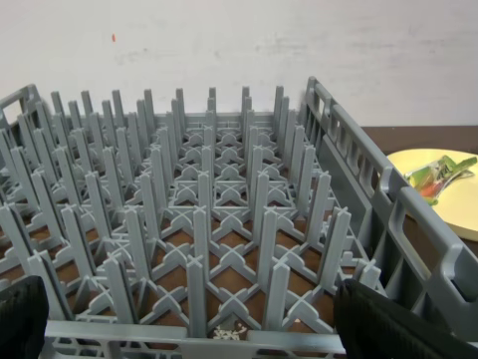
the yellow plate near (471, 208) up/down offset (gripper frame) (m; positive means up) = -0.119
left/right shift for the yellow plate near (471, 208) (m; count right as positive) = 0.320
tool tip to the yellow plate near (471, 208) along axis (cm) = 24.5
